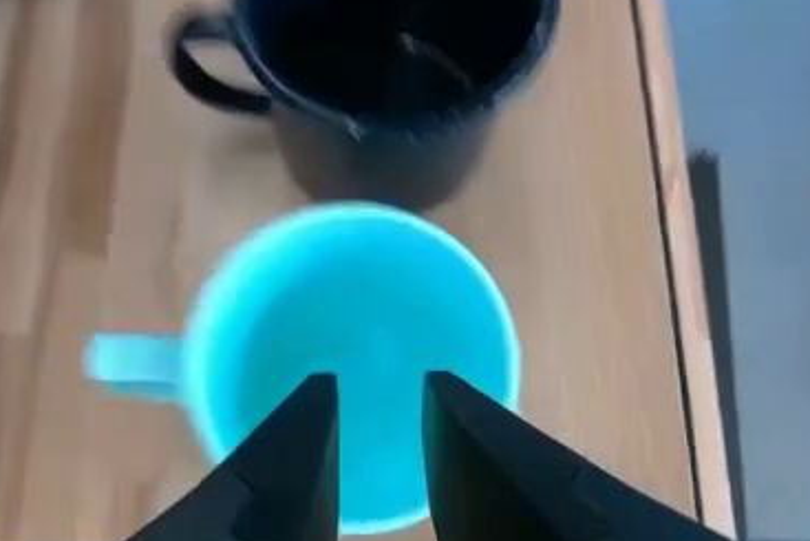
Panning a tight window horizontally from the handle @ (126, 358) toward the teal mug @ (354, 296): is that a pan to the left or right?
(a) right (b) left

a

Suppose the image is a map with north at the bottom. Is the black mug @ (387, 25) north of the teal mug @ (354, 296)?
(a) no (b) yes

a

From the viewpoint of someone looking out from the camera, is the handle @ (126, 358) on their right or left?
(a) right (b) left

b

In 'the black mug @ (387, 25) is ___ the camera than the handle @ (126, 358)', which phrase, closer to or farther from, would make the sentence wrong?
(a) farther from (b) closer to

b

